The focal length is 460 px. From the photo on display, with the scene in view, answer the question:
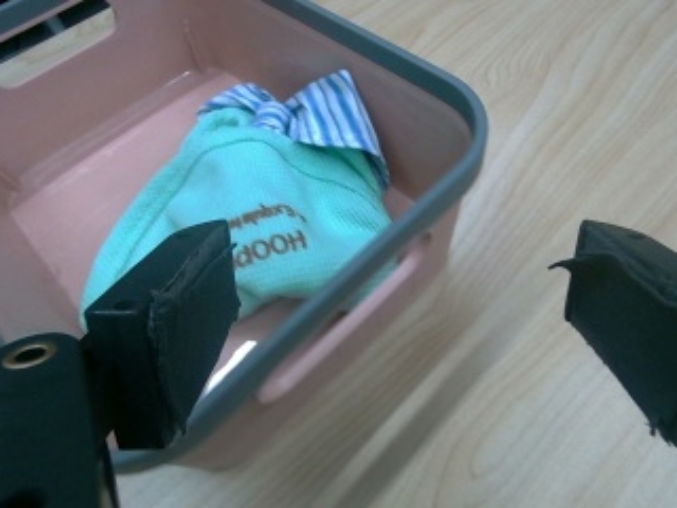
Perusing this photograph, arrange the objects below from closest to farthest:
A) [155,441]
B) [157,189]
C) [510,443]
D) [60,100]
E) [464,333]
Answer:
[155,441], [510,443], [464,333], [157,189], [60,100]

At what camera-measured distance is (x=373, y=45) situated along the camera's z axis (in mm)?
213

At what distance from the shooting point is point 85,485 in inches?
1.93

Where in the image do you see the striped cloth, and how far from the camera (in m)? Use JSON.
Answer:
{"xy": [326, 111], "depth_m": 0.238}

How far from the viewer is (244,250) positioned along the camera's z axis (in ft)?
0.664

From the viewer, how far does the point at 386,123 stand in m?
0.237

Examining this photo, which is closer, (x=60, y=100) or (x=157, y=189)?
(x=157, y=189)

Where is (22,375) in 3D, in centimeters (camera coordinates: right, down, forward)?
(-4.3, 1.7, 6.5)

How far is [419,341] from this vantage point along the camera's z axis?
0.223m

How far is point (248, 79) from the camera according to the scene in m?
0.332

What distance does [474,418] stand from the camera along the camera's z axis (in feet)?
0.661

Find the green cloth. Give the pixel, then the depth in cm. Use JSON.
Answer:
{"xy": [248, 227], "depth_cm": 20.7}

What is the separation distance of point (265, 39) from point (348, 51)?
79mm

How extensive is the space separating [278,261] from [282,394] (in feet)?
0.183

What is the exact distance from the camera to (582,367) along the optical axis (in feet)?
0.673

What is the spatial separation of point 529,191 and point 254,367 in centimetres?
19.3

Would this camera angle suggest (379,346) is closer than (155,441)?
No

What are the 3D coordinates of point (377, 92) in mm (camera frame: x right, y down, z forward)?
(20, -81, 229)
